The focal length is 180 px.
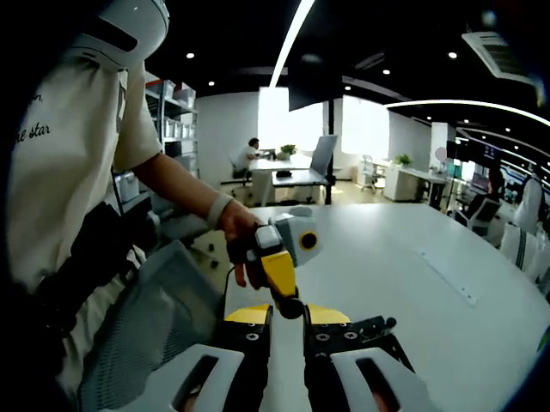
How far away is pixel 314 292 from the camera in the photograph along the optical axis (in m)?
0.37

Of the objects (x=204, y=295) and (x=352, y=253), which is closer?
(x=204, y=295)

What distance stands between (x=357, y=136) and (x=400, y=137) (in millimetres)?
1614

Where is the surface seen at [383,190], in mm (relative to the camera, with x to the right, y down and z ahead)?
(2426, -693, 3911)

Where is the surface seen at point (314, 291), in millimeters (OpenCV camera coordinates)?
(69, 158, 375)

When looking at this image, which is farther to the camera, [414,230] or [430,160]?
[430,160]

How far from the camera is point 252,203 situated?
9.977ft

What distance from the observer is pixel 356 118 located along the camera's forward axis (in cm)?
418.5

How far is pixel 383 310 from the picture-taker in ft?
1.01

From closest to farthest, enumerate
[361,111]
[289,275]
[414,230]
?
[289,275] < [414,230] < [361,111]

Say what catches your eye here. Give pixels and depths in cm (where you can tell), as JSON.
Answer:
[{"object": "grey mesh chair", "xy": [146, 336]}, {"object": "stopper", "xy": [293, 307], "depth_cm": 13.1}]

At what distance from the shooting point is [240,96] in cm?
351.8

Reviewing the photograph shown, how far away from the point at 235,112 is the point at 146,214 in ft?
11.44

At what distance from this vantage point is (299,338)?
26.5 cm

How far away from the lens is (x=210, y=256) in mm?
1708

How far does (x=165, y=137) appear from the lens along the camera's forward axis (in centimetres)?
165.9

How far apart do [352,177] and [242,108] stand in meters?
3.50

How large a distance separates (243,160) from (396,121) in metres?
4.72
